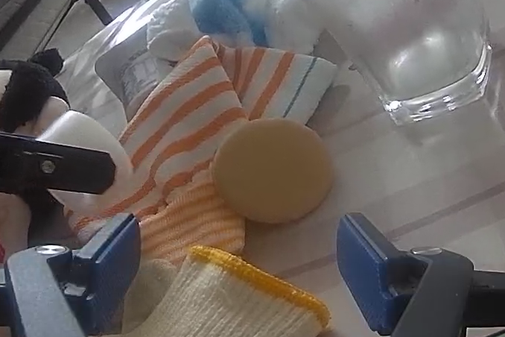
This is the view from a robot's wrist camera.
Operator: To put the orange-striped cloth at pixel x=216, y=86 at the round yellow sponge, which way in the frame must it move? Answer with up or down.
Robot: down
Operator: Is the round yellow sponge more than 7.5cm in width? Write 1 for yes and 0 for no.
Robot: 0
